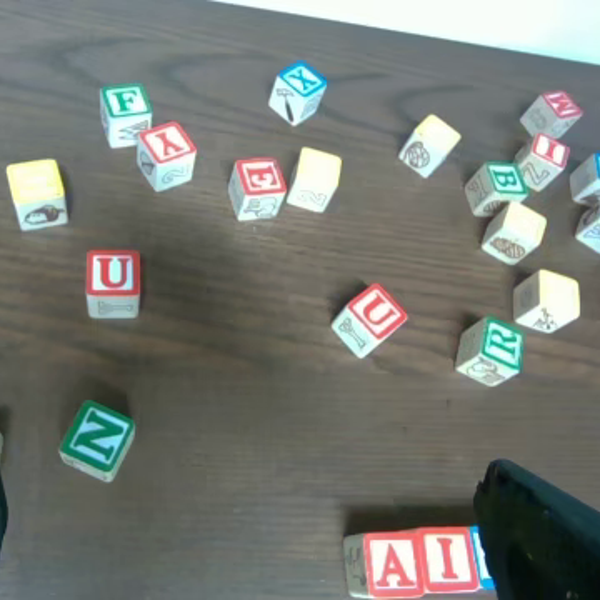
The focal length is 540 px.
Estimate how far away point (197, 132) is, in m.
0.414
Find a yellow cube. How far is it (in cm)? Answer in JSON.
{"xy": [35, 180], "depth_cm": 33.2}
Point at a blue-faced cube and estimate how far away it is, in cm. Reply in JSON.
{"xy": [297, 90], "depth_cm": 41.2}
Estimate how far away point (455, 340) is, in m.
0.372
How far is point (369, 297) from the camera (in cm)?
33.9
